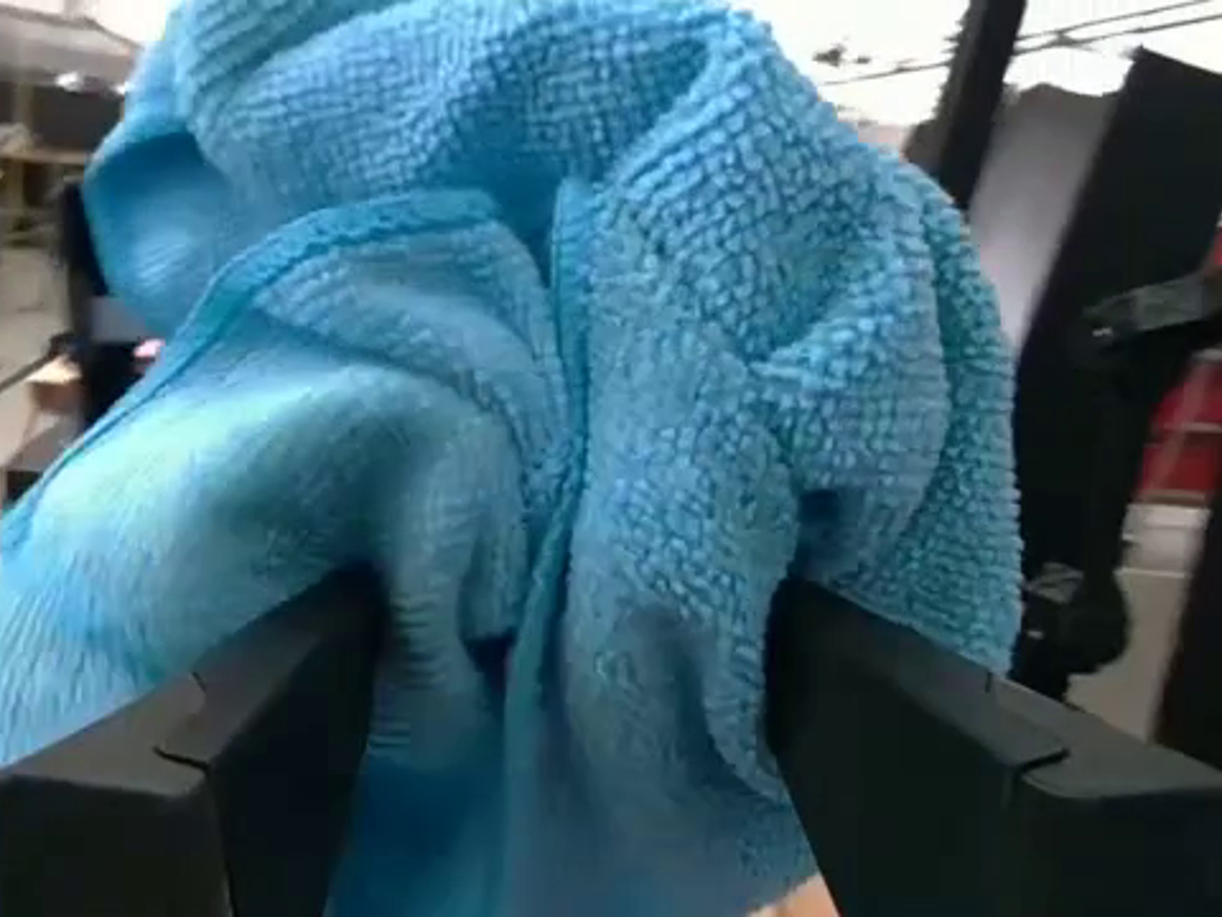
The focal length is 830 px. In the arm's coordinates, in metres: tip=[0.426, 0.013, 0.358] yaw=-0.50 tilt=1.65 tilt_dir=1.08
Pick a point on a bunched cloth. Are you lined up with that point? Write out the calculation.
Bunched cloth: pixel (566, 459)
Spot straight below the gripper: (572, 609)
Offset right in the image: about -0.005 m
Offset up in the image: about -0.010 m (measured parallel to the ground, though from here the point appears above the landing spot)
Image right, in the arm's axes = (cos(yaw), sin(yaw)) = (cos(-0.50), sin(-0.50)) = (0.878, -0.479)
Image up, in the arm's axes = (-sin(yaw), cos(yaw)) = (0.479, 0.878)
Move = offset right * image right + offset up * image up = -0.005 * (0.878, -0.479) + (-0.010) * (0.479, 0.878) = (-0.009, -0.006) m
Target = tip + move = (0.426, 0.013) + (-0.009, -0.006) = (0.417, 0.007) m
Distance to move = sqrt((-0.009)^2 + (-0.006)^2) = 0.011 m
Lined up (within 0.02 m)? 0.011 < 0.02, so yes
